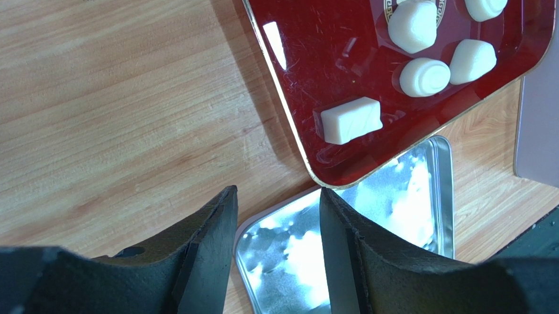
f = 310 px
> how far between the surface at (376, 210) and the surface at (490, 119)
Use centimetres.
Looks like 13.9 centimetres.
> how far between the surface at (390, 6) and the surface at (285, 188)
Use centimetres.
Looks like 13.3 centimetres.
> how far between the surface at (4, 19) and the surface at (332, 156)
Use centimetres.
Looks like 17.6 centimetres.
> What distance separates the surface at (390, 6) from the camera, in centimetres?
It's roughly 19.2 centimetres from the lens.
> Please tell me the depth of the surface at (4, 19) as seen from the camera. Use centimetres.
I'd estimate 12.2 centimetres.
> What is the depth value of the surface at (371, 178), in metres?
I'd estimate 0.227 metres.
